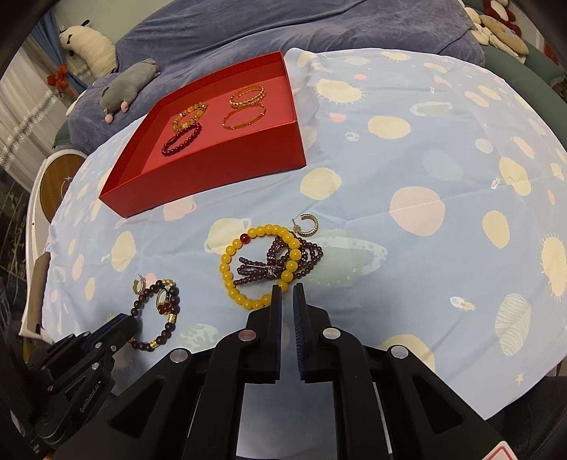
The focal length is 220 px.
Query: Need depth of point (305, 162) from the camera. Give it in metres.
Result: 0.182
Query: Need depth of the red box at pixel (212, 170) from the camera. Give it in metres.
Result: 0.181
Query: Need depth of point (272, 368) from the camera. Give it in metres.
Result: 0.068
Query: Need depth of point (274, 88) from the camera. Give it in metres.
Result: 0.276
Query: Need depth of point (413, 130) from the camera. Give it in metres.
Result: 0.180
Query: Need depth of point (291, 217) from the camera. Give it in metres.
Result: 0.168
